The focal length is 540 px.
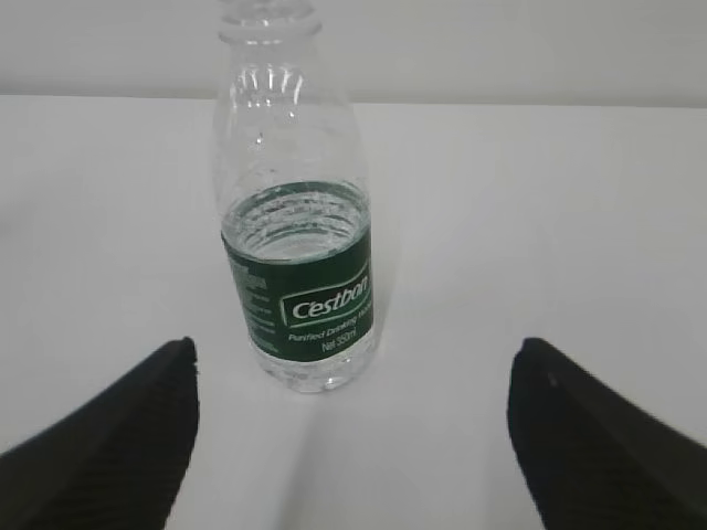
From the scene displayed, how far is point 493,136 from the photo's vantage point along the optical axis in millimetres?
429

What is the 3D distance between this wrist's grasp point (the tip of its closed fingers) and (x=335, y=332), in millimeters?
103

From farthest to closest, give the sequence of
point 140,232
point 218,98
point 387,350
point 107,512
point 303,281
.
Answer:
point 218,98 > point 140,232 > point 387,350 > point 303,281 > point 107,512

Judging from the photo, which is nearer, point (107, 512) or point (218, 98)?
point (107, 512)

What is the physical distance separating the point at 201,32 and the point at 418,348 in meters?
0.365

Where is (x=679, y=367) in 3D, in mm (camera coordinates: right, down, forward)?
(145, 55, 244)

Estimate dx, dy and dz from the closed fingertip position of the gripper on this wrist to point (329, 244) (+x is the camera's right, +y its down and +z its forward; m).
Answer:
(-0.009, -0.026, 0.081)

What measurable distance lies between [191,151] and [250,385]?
0.809 ft

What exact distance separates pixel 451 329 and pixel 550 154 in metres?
0.195

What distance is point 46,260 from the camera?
0.340 m

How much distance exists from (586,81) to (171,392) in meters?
0.447

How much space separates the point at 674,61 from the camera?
16.80 inches

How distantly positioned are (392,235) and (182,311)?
0.431 feet

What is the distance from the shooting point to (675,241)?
1.032ft

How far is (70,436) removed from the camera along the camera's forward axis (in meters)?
0.080

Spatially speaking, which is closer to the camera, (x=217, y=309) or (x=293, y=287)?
(x=293, y=287)

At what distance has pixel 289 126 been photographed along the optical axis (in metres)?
0.190

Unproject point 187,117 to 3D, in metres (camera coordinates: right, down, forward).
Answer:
(-0.151, -0.115, 0.488)

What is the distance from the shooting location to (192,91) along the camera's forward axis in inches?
20.72

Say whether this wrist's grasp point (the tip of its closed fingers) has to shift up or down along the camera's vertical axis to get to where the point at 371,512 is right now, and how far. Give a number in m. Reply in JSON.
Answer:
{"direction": "down", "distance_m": 0.074}

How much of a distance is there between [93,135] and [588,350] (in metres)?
0.423

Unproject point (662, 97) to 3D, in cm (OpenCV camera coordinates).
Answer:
(25.1, -12.1, 44.8)

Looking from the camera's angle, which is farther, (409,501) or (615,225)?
(615,225)

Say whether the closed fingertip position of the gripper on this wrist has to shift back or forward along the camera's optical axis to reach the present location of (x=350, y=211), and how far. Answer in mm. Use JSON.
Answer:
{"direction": "forward", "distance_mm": 83}

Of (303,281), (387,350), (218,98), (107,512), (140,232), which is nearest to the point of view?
(107,512)

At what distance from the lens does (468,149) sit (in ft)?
1.359

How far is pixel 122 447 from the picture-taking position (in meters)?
0.085
